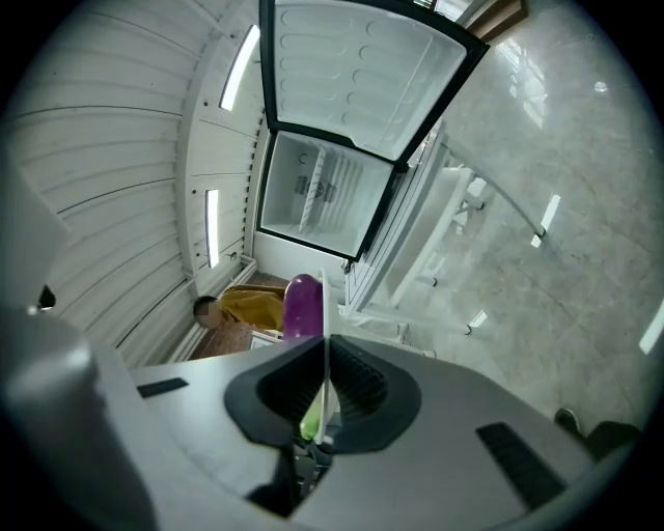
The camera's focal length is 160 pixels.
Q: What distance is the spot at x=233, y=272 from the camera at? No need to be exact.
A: Depth: 3.5 metres.
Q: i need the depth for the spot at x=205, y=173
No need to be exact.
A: Roughly 1.7 metres.
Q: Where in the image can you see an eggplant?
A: x=303, y=308
